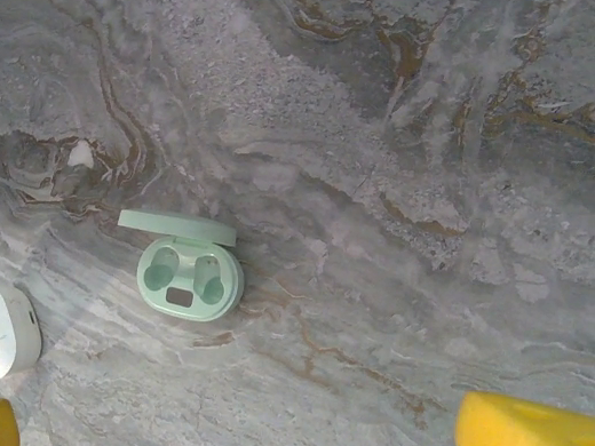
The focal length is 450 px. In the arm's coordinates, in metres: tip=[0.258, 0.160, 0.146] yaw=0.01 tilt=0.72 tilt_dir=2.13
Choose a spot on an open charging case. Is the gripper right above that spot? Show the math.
Open charging case: pixel (191, 278)
Spot straight below the gripper: (350, 360)
Error right in the image ≈ -0.073 m
Error up in the image ≈ 0.041 m
Image right, in the arm's axes = (cos(yaw), sin(yaw)) = (cos(0.01), sin(0.01)) = (1.000, 0.010)
Image up, in the arm's axes = (-sin(yaw), cos(yaw)) = (-0.010, 1.000)
Move = error right × image right + error up × image up = -0.073 × (1.000, 0.010) + 0.041 × (-0.010, 1.000) = (-0.073, 0.040) m
New position = tip + move = (0.258, 0.160) + (-0.073, 0.040) = (0.185, 0.200) m
Distance to move = √((-0.073)² + 0.040²) = 0.083 m
Lined up (within 0.02 m)? 0.083 ≥ 0.02, so no
